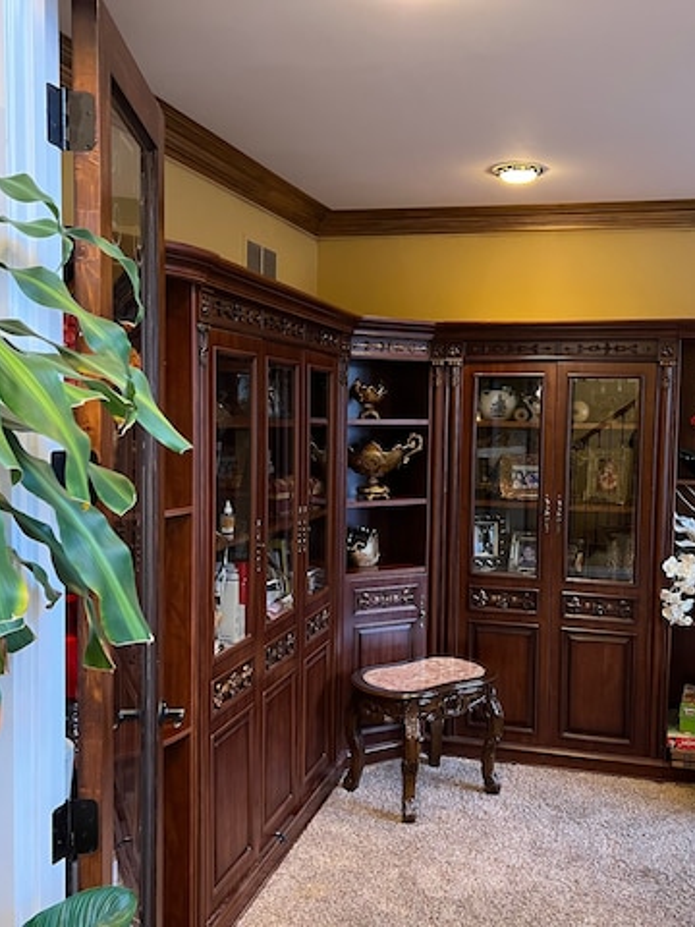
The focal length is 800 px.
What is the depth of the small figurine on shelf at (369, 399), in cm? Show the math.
Opposite edges: (359, 379), (359, 418)
Physical span ~ 18.3 cm
Span in pixels = 418 - 379 = 39 px
Distance from the camera = focal length * physical span / span in pixels = 800 * 18.3 / 39 = 375.4 cm
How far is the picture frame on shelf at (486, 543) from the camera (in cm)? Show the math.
Opposite edges: (488, 513), (488, 572)
Physical span ~ 28.6 cm
Span in pixels = 572 - 513 = 59 px
Distance from the camera = focal length * physical span / span in pixels = 800 * 28.6 / 59 = 387.8 cm
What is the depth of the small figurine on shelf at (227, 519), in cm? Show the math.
Opposite edges: (228, 499), (226, 538)
Physical span ~ 12.4 cm
Span in pixels = sqrt((228 - 226)**2 + (538 - 499)**2) = 39 px
Distance from the camera = focal length * physical span / span in pixels = 800 * 12.4 / 39 = 254.4 cm
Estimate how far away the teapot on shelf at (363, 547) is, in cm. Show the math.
Opposite edges: (363, 526), (363, 569)
Physical span ~ 19.8 cm
Span in pixels = 569 - 526 = 43 px
Distance from the camera = focal length * physical span / span in pixels = 800 * 19.8 / 43 = 368.4 cm
